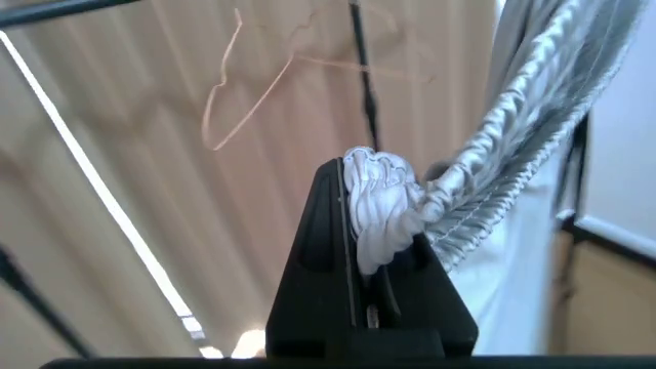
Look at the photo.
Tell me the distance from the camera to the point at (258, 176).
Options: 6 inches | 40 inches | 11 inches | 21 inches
40 inches
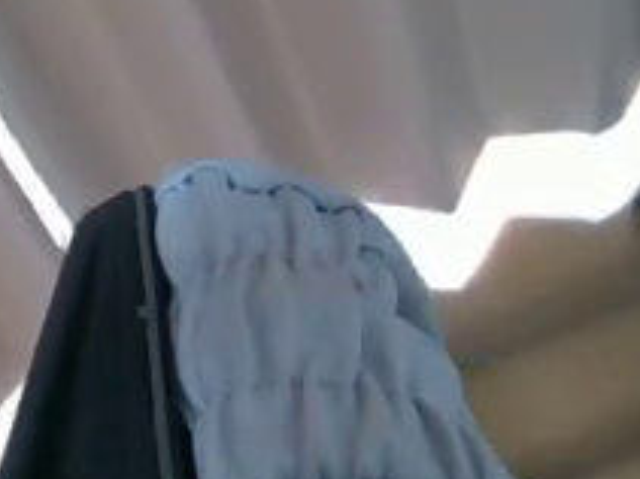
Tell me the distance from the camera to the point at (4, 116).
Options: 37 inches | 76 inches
37 inches
